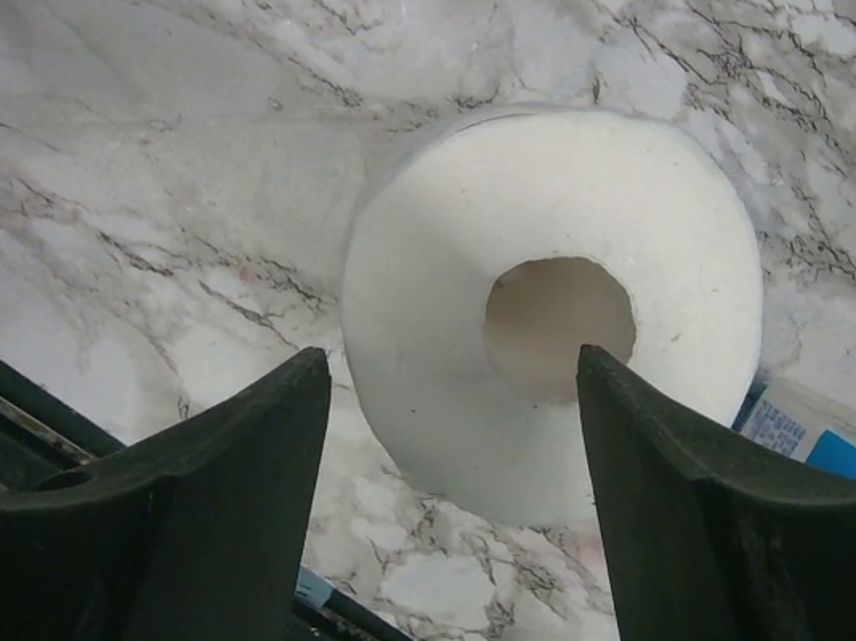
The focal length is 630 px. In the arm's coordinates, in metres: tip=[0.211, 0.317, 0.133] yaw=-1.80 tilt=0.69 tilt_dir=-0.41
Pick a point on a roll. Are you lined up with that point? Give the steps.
Roll: pixel (534, 234)
Going straight down, the gripper lands at: (450, 358)
Gap right in the picture ≈ 0.020 m
Gap up in the picture ≈ 0.029 m
Picture right, in the arm's axes = (cos(yaw), sin(yaw)) = (cos(-1.80), sin(-1.80)) = (-0.227, -0.974)
Picture up, in the arm's axes = (-sin(yaw), cos(yaw)) = (0.974, -0.227)
Move = gap right × picture right + gap up × picture up = 0.020 × (-0.227, -0.974) + 0.029 × (0.974, -0.227) = (0.024, -0.026) m
Goal = tip + move = (0.211, 0.317) + (0.024, -0.026) = (0.235, 0.291) m
Length of the move = √(0.024² + (-0.026)²) = 0.035 m
Lined up (within 0.02 m)? 0.035 ≥ 0.02, so no
